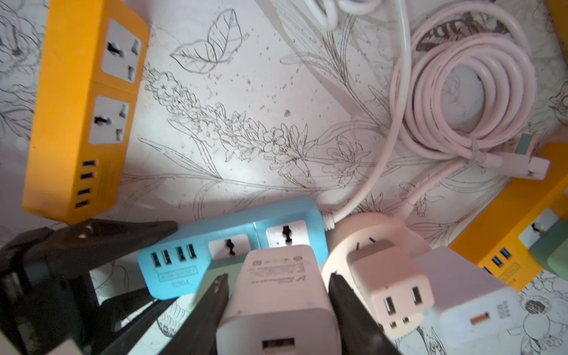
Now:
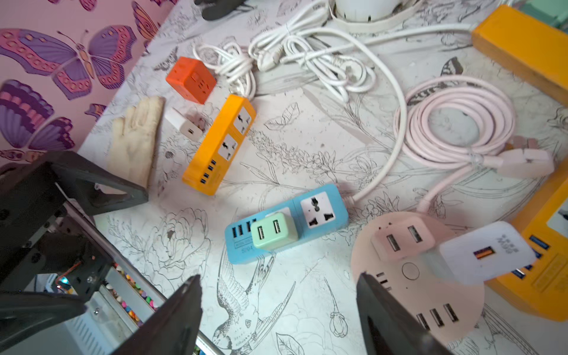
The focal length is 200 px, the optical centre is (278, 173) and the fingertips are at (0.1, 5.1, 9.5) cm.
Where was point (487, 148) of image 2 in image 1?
[493, 144]
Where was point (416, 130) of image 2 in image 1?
[424, 104]
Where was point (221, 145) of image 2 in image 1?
[93, 124]
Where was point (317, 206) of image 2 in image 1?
[289, 237]
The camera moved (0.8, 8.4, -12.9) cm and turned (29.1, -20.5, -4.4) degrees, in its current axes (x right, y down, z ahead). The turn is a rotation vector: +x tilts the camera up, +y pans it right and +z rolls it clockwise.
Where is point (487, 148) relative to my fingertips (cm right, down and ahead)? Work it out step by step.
Same point in image 1: (493, 144)
Lens distortion: small
Corrected for the turn = (493, 144) rotated by (-29.1, 20.5, 4.4) degrees = (816, 311)
Disparity in x = 816 - 487 = 329 px
Pixels from centre = 816 - 278 = 538 px
Depth = (focal length * move right - pixels from centre * move ahead) / disparity = (200 * 0.8 - 538 * (-12.9)) / 329 = (160 - (-6940.2)) / 329 = 7100.2 / 329 = 21.6 cm
Right of the camera: about 22.7 cm
Down from the camera: about -2.5 cm
From the fingertips = (right, down, depth) - fingertips = (22.7, -2.5, 21.6) - (0.1, 5.1, 9.5) = (22.6, -7.6, 12.1) cm
If I closed now, would that point be between the fingertips? no
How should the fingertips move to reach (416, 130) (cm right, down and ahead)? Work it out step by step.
Same point in image 1: (424, 104)
Lens distortion: small
Corrected for the turn = (424, 104) rotated by (-29.1, 20.5, 4.4) degrees = (573, 222)
Disparity in x = 573 - 416 = 157 px
Pixels from centre = 573 - 278 = 295 px
Depth = (focal length * move right - pixels from centre * move ahead) / disparity = (200 * 0.8 - 295 * (-12.9)) / 157 = (160 - (-3805.5)) / 157 = 3965.5 / 157 = 25.3 cm
Right of the camera: about 17.5 cm
Down from the camera: about -5.2 cm
From the fingertips = (right, down, depth) - fingertips = (17.5, -5.2, 25.3) - (0.1, 5.1, 9.5) = (17.4, -10.3, 15.8) cm
If I closed now, would that point be between the fingertips? no
